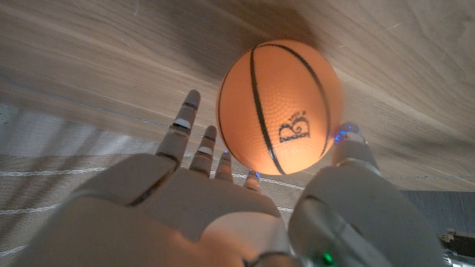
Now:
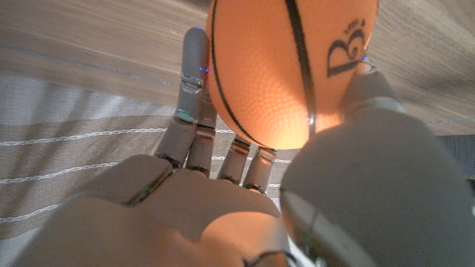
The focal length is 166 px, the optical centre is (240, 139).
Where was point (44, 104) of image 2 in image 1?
[57, 138]
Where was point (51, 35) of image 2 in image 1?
[83, 87]
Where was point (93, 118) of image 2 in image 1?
[99, 154]
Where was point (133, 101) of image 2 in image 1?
[139, 140]
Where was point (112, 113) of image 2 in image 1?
[117, 150]
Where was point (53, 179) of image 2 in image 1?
[44, 213]
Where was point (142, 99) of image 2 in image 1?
[147, 139]
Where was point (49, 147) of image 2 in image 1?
[50, 180]
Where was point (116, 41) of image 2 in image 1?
[134, 95]
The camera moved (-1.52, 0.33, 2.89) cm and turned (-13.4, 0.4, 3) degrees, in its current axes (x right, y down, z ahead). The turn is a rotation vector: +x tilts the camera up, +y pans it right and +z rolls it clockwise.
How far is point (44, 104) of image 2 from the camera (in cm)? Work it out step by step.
Same point in image 1: (57, 138)
Lens distortion: small
With the camera's turn undone = (57, 138) rotated by (13.4, -0.4, -3) degrees = (49, 108)
Shift in x = 49 - 44 = 5 px, too small to triangulate
Estimated depth ≈ 52.8 cm
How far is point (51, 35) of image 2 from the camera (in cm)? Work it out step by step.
Same point in image 1: (83, 87)
Lens distortion: small, but non-square pixels can throw off triangulation
Estimated depth ≈ 26.3 cm
